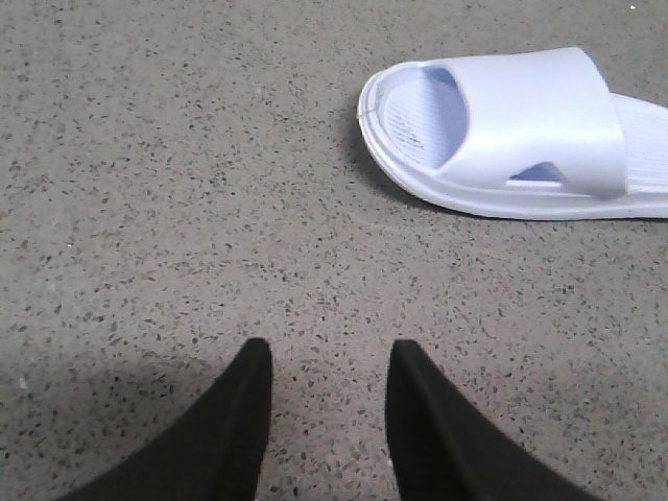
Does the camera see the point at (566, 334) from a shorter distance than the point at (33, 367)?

No

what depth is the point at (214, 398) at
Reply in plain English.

The z-distance from the camera to the point at (214, 398) is 0.085 m.

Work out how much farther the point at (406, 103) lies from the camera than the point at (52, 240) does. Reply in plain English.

Relative to the point at (52, 240), the point at (406, 103) is further back by 0.072 m.

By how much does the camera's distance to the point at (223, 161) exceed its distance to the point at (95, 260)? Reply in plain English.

Seen from the camera, the point at (223, 161) lies further off than the point at (95, 260) by about 0.043 m.

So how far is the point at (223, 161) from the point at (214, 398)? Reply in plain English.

The straight-line distance between the point at (223, 161) and the point at (214, 398) is 0.182 m.

